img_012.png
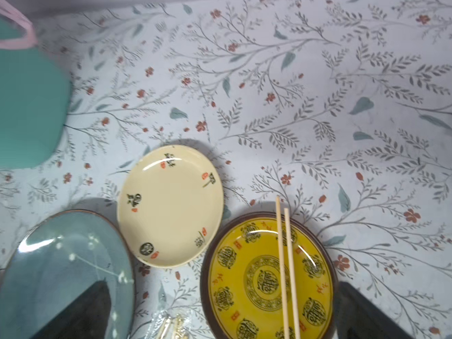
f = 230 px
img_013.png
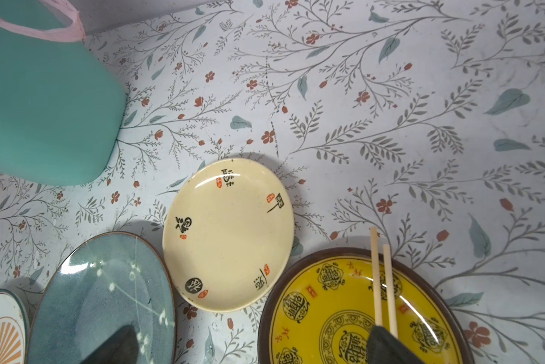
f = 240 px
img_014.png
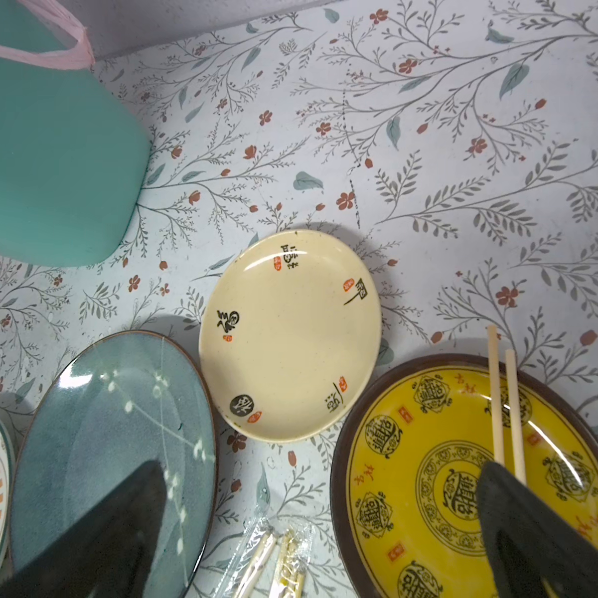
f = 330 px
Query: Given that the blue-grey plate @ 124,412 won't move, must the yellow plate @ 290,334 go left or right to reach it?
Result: Left
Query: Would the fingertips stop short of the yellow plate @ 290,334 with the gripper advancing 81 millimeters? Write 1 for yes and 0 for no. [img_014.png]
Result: 1
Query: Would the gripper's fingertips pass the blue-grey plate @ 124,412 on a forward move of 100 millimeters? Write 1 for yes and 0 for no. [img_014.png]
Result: 0
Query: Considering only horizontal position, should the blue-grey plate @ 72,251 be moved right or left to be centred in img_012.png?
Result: Right
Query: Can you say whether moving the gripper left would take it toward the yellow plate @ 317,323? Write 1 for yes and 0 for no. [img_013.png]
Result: 0
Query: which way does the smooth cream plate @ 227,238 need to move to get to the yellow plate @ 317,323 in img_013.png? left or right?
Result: Right
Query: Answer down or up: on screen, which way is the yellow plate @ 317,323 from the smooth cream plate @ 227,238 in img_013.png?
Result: Down
